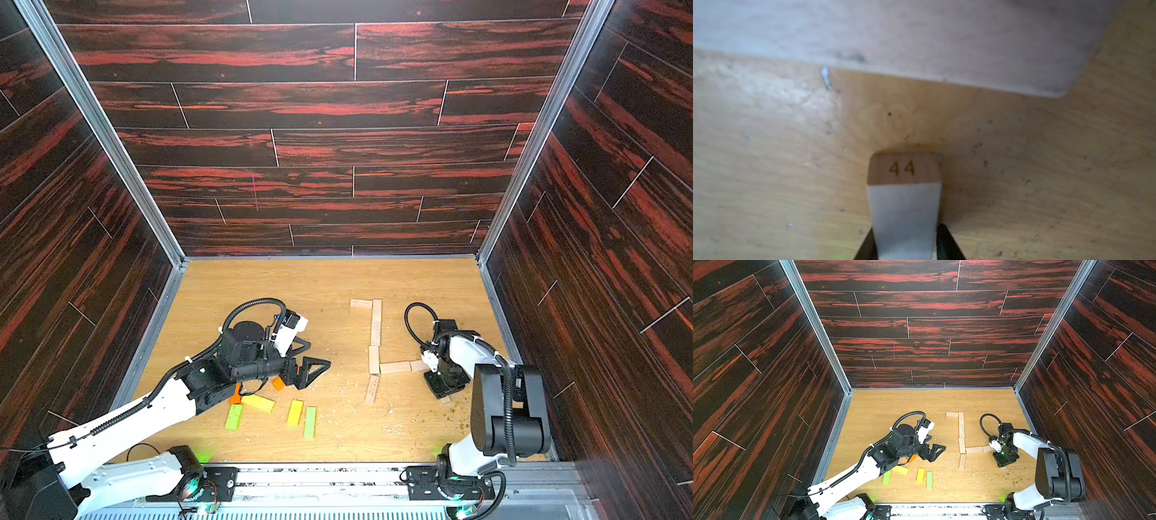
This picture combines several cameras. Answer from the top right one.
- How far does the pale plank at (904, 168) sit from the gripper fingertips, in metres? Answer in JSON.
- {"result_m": 0.050}
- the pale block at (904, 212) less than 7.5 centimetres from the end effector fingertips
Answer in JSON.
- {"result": true}
